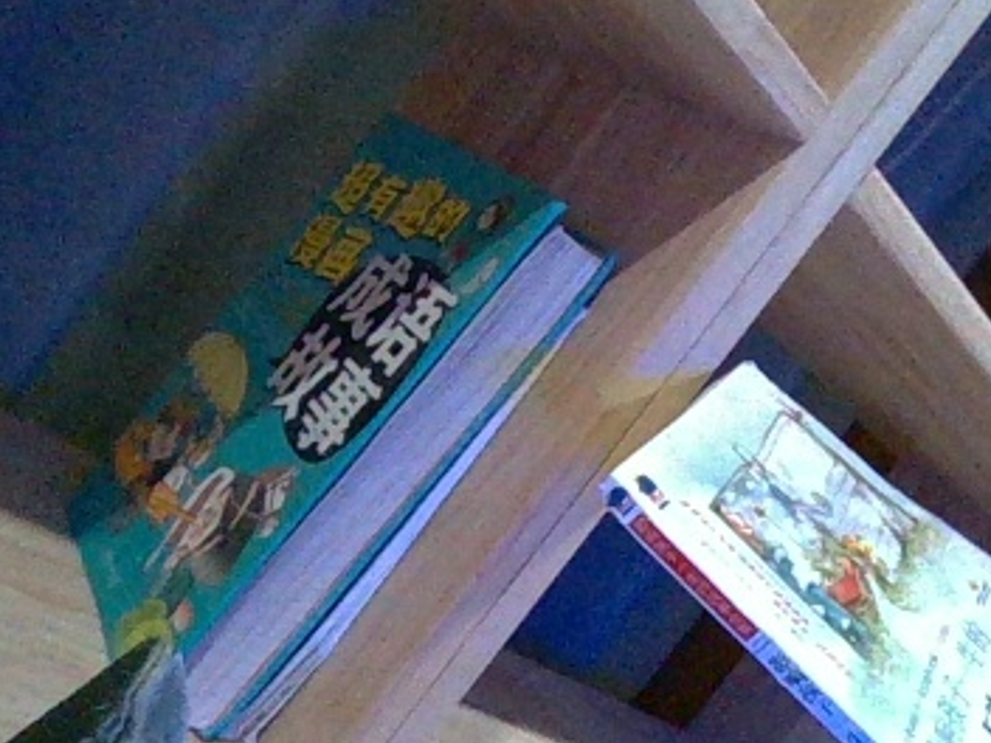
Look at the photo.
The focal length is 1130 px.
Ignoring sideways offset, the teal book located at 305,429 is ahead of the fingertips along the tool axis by 30.9 cm.
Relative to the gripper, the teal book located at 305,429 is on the left.
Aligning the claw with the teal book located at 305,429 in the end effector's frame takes 9.5 cm to the left and 14.3 cm down.
